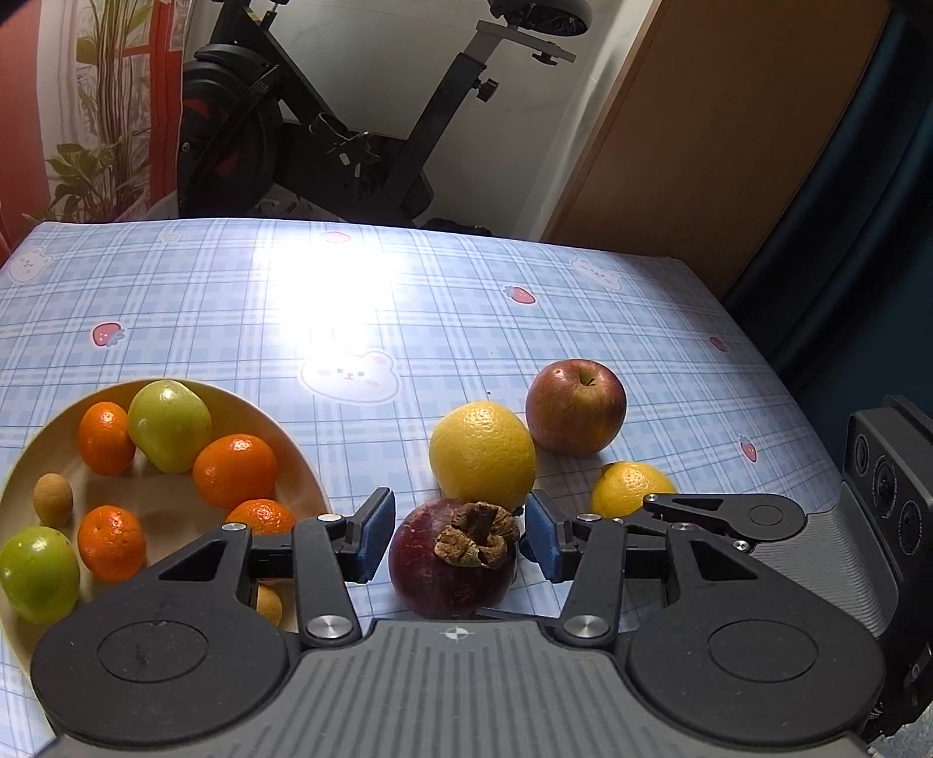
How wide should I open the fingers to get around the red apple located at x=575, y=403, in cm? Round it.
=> 6 cm
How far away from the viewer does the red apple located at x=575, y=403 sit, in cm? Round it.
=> 25 cm
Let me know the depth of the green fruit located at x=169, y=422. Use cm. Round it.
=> 17 cm
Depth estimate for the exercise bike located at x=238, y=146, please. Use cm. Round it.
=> 86 cm
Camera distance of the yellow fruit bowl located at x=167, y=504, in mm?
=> 178 mm
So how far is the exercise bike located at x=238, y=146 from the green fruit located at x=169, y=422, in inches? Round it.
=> 41 in
